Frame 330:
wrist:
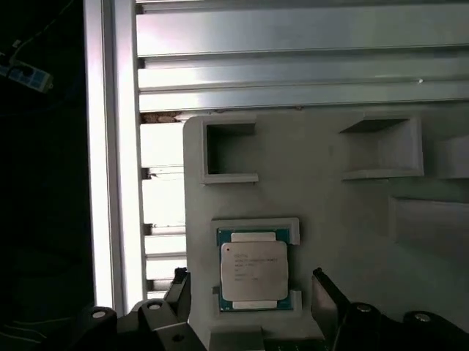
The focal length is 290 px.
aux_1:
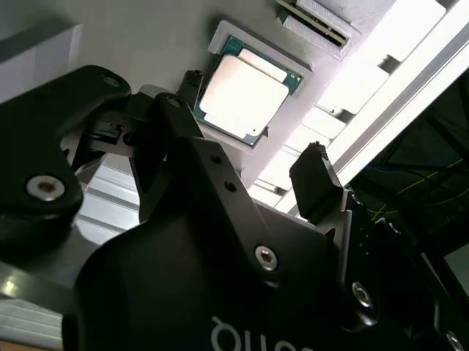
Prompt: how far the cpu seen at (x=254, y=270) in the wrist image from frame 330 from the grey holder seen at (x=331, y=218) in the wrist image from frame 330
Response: 64 mm

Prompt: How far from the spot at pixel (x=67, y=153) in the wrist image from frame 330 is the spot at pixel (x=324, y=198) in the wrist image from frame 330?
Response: 1042 mm

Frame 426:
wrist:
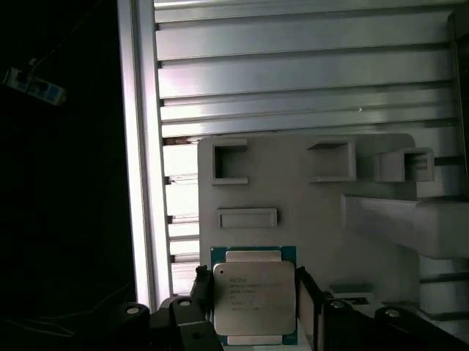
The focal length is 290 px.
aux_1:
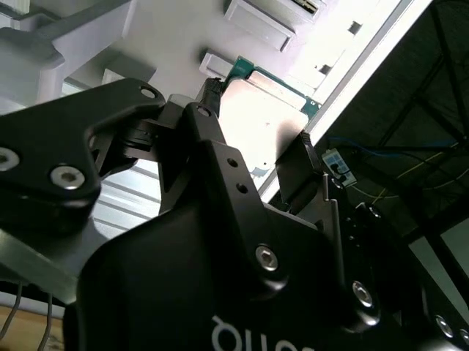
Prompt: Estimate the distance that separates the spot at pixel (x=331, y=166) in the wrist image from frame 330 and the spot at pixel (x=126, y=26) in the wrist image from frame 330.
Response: 178 mm

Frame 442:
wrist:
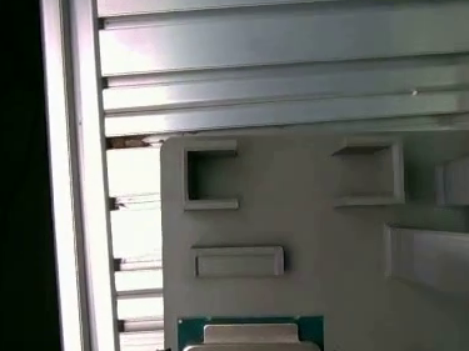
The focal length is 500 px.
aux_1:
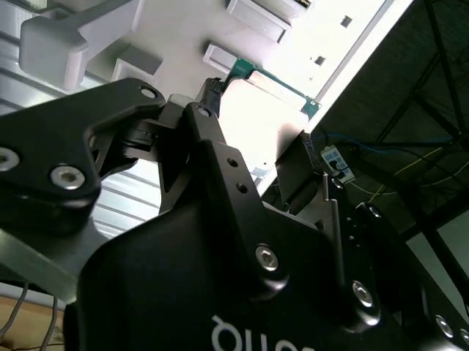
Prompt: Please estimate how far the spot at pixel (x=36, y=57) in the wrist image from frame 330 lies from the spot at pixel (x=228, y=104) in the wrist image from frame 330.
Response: 1125 mm

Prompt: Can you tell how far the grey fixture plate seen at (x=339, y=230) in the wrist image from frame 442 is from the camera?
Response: 316 mm

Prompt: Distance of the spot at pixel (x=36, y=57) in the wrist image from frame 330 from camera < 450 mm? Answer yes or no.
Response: No

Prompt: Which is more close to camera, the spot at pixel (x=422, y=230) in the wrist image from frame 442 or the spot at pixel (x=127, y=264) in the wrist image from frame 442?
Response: The spot at pixel (x=422, y=230) in the wrist image from frame 442

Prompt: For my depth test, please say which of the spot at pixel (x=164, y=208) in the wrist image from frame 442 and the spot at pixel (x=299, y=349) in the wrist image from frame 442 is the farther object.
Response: The spot at pixel (x=164, y=208) in the wrist image from frame 442

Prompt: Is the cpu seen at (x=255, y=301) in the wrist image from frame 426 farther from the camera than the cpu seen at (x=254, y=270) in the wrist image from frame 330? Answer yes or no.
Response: No

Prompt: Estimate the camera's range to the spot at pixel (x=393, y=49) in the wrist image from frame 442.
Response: 333 mm

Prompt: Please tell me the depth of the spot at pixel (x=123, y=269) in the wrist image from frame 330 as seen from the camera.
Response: 207 mm

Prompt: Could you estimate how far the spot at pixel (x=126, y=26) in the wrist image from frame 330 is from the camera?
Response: 208 mm

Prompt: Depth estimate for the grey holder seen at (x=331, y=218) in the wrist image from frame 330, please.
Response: 200 mm

